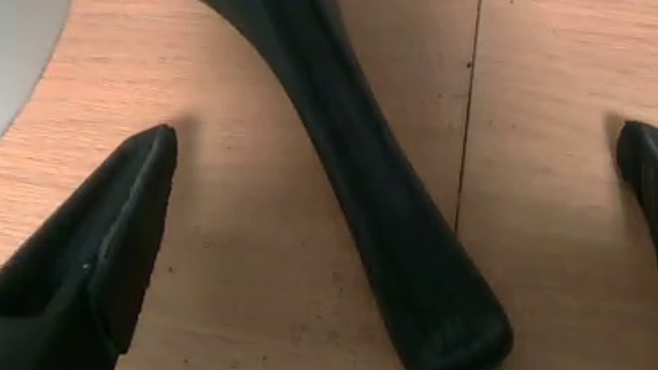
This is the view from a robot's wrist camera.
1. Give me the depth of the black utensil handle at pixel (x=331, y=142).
0.135 meters
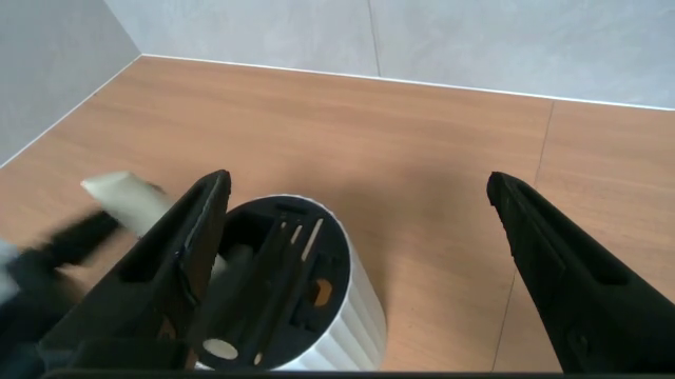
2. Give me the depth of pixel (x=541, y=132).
0.537 meters
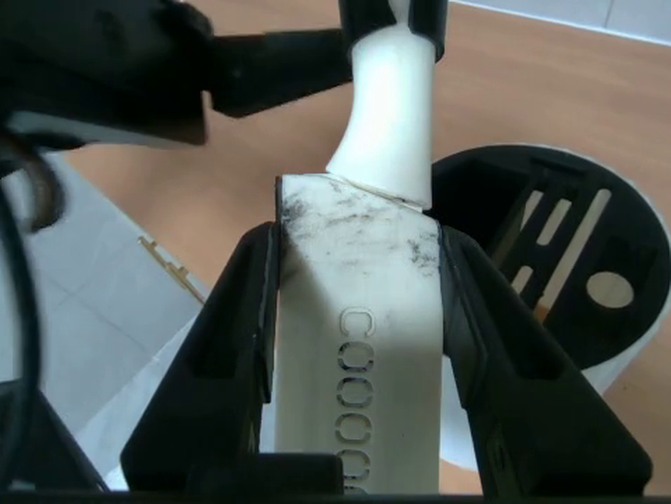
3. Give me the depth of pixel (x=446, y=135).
0.582 meters
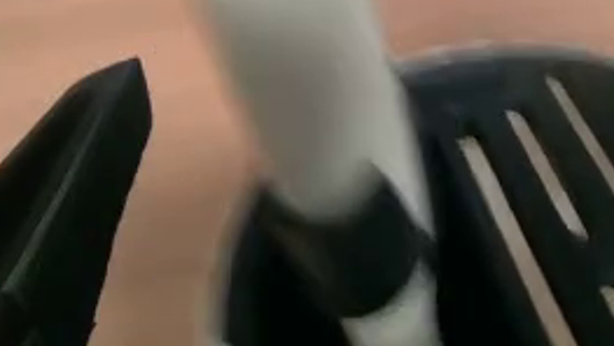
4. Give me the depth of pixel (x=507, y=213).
0.173 meters
